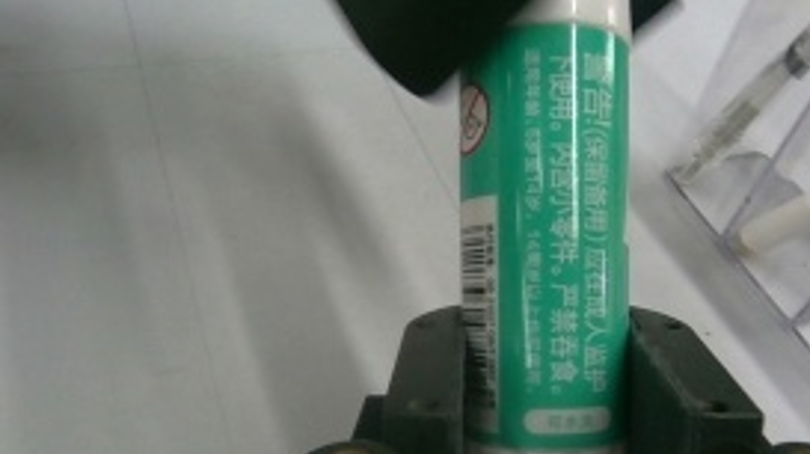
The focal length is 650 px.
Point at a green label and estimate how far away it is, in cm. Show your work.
Position in the image: (544, 90)
Edges: (544, 28), (544, 446)
Size in pixels = 446 − 28 = 418 px
True size ≈ 4.9 cm
Depth = focal length × true size / size in pixels = 650 × 4.9 / 418 = 7.6 cm
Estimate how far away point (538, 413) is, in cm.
7.9
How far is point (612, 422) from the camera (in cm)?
8.1
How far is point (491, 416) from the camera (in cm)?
8.1
